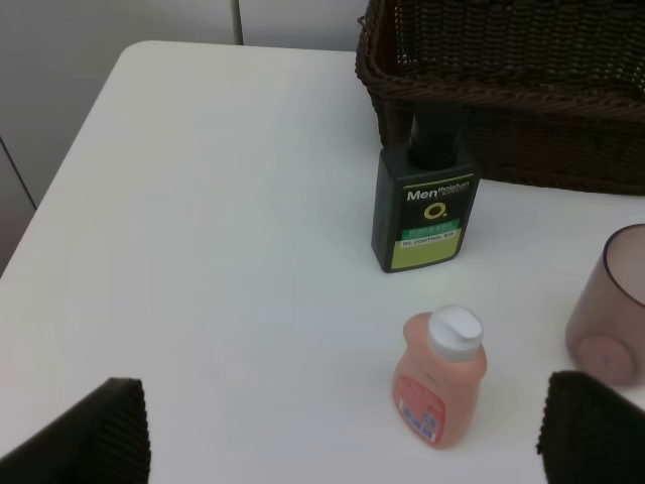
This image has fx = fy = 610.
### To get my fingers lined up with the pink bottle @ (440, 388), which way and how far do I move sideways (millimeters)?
68 millimeters to the right or so.

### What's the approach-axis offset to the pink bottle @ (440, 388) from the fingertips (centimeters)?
Around 21.6 centimeters to go.

